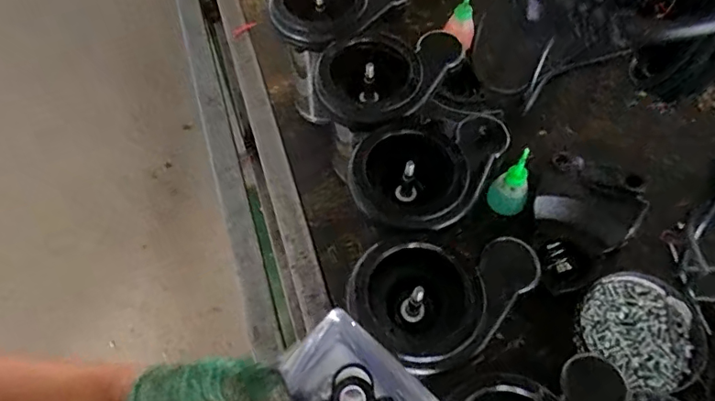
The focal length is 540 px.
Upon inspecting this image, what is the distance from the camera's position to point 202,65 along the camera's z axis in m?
1.34

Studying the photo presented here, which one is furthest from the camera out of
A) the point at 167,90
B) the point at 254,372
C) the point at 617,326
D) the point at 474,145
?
the point at 167,90

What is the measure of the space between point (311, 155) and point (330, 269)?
0.540 feet

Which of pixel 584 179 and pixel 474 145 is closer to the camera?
pixel 474 145

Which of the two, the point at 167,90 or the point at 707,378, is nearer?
the point at 707,378

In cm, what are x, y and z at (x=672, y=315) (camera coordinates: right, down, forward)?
(35.6, 13.0, 60.8)

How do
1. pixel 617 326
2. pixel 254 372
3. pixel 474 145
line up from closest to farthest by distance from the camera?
pixel 254 372
pixel 474 145
pixel 617 326

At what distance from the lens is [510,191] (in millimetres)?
661

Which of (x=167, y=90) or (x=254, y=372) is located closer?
(x=254, y=372)

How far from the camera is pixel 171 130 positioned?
1.77m

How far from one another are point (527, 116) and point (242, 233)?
0.42 meters

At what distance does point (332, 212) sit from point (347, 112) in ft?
0.56

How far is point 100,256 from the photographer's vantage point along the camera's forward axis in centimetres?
185.9

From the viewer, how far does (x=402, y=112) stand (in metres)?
0.56

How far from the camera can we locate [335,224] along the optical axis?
27.03 inches

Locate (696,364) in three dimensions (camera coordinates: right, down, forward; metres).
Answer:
(0.364, 0.177, 0.577)

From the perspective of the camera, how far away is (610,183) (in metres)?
0.63

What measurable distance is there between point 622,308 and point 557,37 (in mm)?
376

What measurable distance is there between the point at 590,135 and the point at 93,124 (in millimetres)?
1560

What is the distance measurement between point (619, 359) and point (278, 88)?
1.866 feet

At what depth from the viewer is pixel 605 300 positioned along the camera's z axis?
2.030ft

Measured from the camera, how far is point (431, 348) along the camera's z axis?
0.43m

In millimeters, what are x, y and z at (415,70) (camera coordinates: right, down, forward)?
(62, -137, 569)
